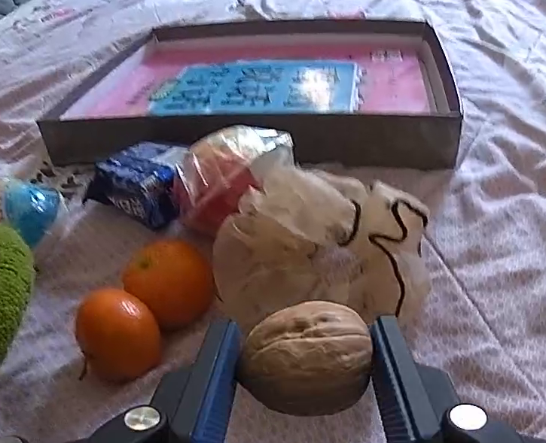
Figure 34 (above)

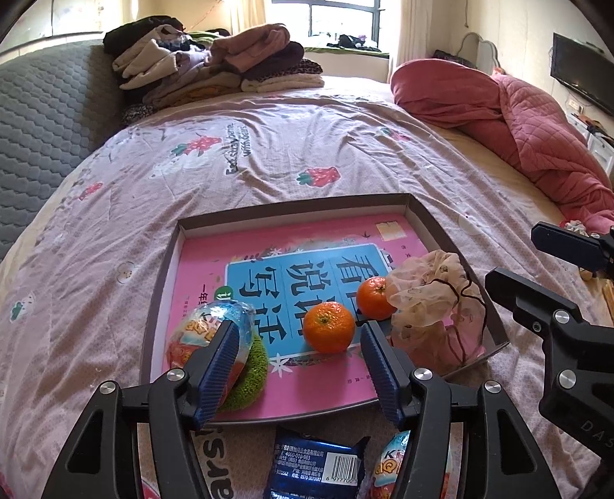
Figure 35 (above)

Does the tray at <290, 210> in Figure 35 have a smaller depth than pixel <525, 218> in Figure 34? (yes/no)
no
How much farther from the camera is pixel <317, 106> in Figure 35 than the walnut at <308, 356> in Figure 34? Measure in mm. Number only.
548
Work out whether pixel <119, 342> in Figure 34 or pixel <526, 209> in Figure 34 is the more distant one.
pixel <526, 209> in Figure 34
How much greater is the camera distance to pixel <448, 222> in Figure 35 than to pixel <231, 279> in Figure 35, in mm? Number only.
72
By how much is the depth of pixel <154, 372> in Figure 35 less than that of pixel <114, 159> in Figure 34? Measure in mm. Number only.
106
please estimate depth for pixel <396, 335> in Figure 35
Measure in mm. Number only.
174
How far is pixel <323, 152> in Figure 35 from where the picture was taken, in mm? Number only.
452
